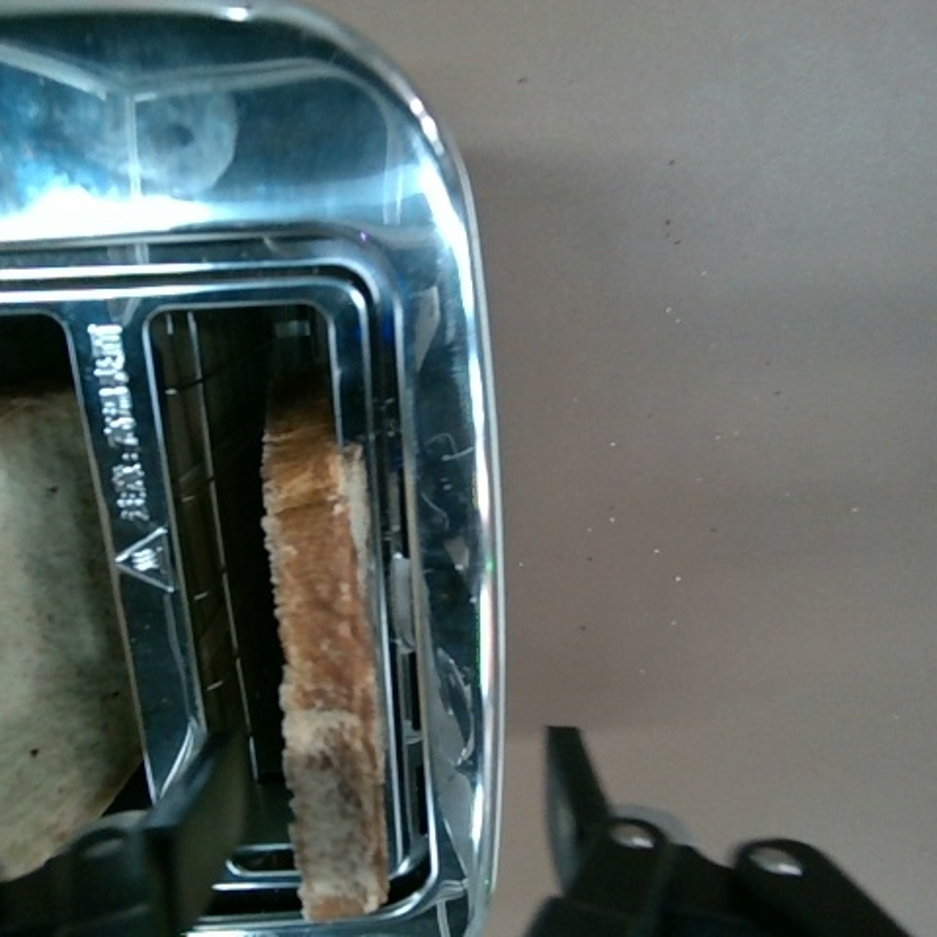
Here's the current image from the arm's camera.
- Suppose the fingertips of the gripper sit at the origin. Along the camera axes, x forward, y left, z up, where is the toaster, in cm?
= [-2.7, 4.1, 11.2]
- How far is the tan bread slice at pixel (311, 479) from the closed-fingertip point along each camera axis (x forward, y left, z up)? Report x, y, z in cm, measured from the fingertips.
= [-2.8, 1.3, 6.2]
